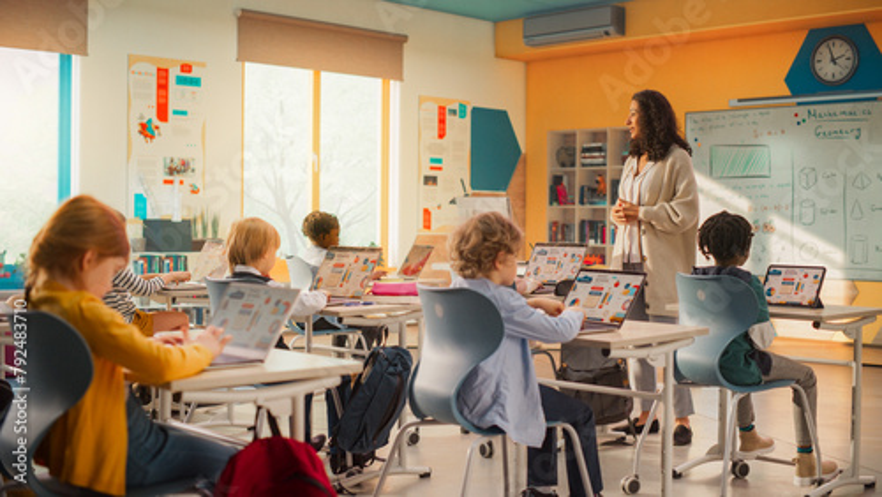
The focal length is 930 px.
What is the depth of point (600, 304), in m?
3.039
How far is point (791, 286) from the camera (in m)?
3.947
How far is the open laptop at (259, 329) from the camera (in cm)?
232.8
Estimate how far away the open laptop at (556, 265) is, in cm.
477.3
